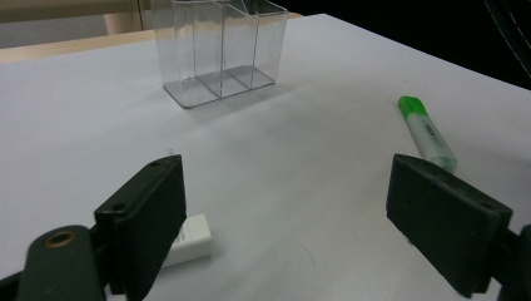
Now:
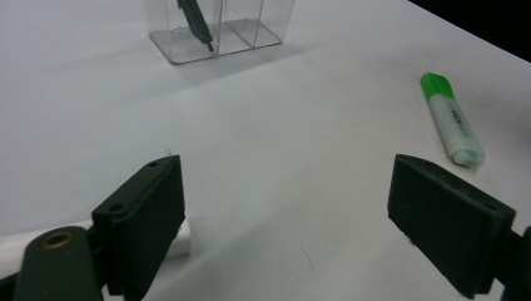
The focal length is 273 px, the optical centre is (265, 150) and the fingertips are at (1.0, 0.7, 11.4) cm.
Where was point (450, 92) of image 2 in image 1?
[423, 110]
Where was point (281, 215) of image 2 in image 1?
[284, 221]
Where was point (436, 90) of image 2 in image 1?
[411, 110]
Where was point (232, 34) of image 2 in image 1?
[231, 79]
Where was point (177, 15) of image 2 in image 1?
[186, 68]
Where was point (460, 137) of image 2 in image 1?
[435, 147]
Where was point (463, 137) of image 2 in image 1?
[437, 146]
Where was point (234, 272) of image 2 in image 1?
[248, 269]
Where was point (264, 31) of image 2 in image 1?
[259, 75]
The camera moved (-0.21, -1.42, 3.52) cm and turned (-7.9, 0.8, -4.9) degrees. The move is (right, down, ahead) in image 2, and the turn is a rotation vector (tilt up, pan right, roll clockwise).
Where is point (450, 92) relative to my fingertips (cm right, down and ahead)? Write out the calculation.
Match in image 1: (423, 110)
Lens distortion: small
Without the rotation = (423, 110) rotated by (7.9, -0.8, 4.9) degrees = (427, 85)
Parallax in x = 427 − 450 = -23 px
Pixels from centre = 427 − 265 = 162 px
Depth = (focal length × move right − pixels from centre × move ahead) ÷ parallax = (273 × (-0.21) − 162 × 3.52) ÷ (-23) = (-57.33 − 570.24) ÷ (-23) = -627.57 ÷ (-23) = 27.3 cm
Right of the camera ≈ 18.7 cm
Down from the camera ≈ -5.9 cm
Offset = (right, down, depth) − fingertips = (18.7, -5.9, 27.3) − (1.0, 0.7, 11.4) = (17.7, -6.6, 15.9) cm
Between the fingers? no
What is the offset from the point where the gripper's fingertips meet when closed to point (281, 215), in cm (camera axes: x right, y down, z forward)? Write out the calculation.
Match in image 1: (284, 221)
Lens distortion: small
Without the rotation = (284, 221) rotated by (7.9, -0.8, 4.9) degrees = (275, 183)
Parallax in y = 183 − 215 = -32 px
Pixels from centre = 183 − 150 = 33 px
Depth = (focal length × move down − pixels from centre × move ahead) ÷ parallax = (273 × (-1.42) − 33 × 3.52) ÷ (-32) = (-387.66 − 116.16) ÷ (-32) = -503.82 ÷ (-32) = 15.7 cm
Right of the camera = (x − centre x) × depth ÷ focal length = (281 − 265) × 15.7 ÷ 273 = 0.9 cm
Down from the camera = (y − centre y) × depth ÷ focal length = (215 − 150) × 15.7 ÷ 273 = 3.7 cm
Offset = (right, down, depth) − fingertips = (0.9, 3.7, 15.7) − (1.0, 0.7, 11.4) = (-0.1, 3.0, 4.3) cm
Between the fingers? no
